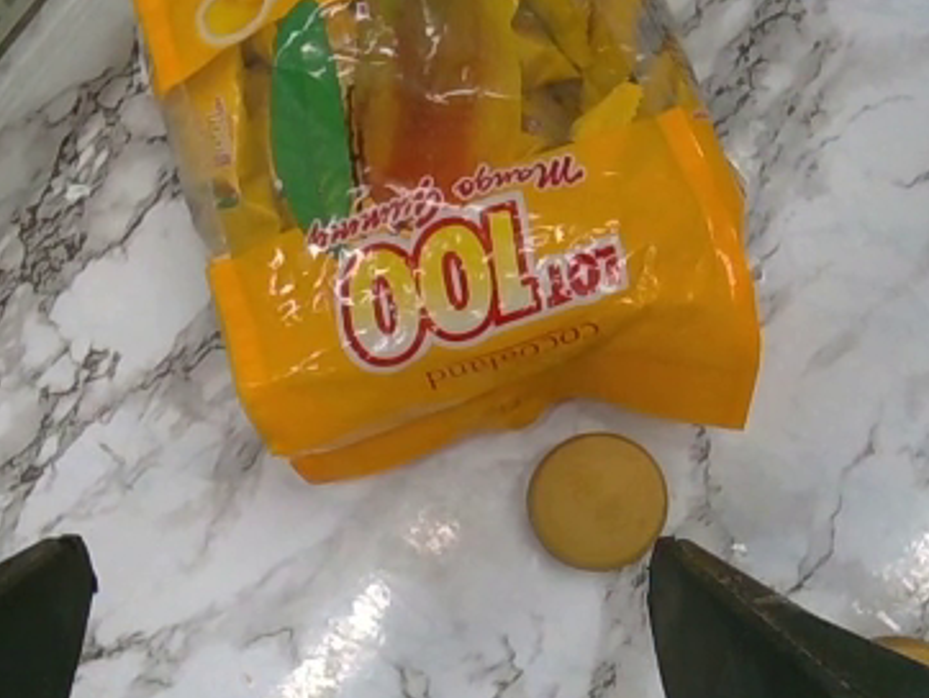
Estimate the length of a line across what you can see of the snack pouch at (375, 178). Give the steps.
Actual size ≈ 12.8 cm
Endpoints: (201, 227), (693, 91)
Size in the image = sqrt((693 - 201)^2 + (227 - 91)^2) = 510 px
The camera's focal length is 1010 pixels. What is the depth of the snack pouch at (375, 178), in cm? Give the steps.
Distance = focal length * actual size / size in the image = 1010 * 12.8 / 510 = 25.3 cm
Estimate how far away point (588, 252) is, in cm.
23.6
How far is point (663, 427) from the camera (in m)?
0.296
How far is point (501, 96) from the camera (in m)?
0.247
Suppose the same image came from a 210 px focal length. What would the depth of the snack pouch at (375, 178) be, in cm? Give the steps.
Distance = focal length * actual size / size in the image = 210 * 12.8 / 510 = 5.3 cm
